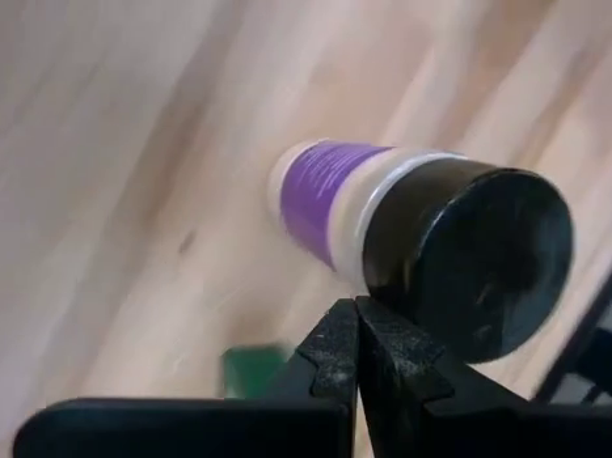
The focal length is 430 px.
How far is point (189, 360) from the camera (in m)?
0.19
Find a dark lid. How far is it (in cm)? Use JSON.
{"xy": [469, 242], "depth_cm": 9.3}
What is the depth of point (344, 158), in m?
0.14
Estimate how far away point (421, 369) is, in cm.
6.6
